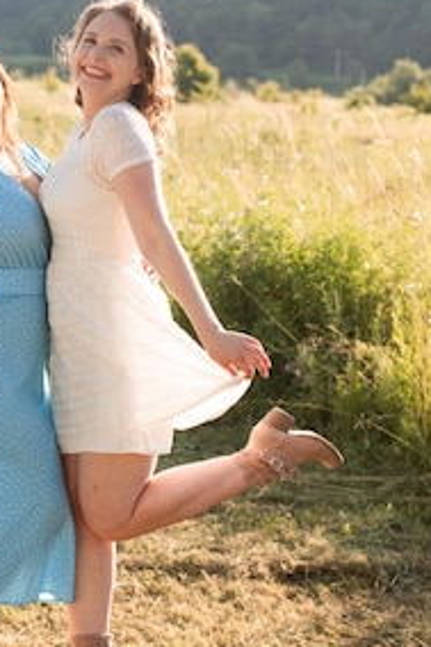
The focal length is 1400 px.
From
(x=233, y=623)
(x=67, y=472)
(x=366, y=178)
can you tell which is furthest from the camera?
(x=366, y=178)

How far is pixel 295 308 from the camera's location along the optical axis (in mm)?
6673

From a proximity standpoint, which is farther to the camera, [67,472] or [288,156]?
[288,156]

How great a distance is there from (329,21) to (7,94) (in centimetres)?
7372

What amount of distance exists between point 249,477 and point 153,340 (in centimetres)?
43

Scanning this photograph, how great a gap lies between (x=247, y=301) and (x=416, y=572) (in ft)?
8.46

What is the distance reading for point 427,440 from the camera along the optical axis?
17.9 ft

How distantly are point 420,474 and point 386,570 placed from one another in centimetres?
92

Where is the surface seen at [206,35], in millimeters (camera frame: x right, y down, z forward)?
(-504, -16334, 79035)

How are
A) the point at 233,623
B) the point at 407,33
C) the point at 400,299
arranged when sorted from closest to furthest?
the point at 233,623 → the point at 400,299 → the point at 407,33

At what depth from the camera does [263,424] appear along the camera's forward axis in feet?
11.4

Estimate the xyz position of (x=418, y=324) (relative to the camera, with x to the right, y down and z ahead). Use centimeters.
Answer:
(82, 0, 574)

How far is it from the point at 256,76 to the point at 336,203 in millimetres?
66048

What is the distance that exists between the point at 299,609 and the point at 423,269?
2.43 m

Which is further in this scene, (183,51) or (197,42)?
(197,42)

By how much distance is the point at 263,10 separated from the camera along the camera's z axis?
77968 mm

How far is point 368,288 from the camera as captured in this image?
21.1 feet

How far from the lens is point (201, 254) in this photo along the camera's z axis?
280 inches

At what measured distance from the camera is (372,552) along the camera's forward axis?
4.69m

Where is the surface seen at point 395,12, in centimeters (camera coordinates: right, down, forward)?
(949, -1643, 7431)

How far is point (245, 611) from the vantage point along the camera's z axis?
416 cm

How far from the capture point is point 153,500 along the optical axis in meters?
3.37

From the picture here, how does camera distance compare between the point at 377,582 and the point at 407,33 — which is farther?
the point at 407,33
